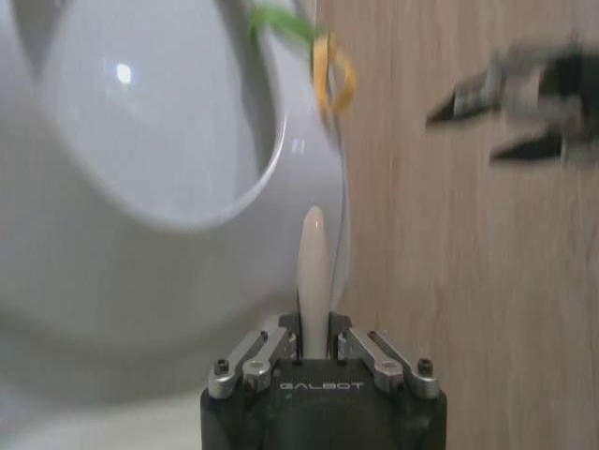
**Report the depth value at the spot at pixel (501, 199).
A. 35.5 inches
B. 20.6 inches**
B.

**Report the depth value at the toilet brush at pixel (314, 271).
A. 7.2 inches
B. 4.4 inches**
A.

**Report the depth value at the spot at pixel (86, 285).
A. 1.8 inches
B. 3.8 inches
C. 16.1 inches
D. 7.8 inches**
D.

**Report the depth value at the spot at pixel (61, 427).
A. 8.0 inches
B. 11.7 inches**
A.

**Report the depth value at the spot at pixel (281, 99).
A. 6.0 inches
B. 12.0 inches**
B.

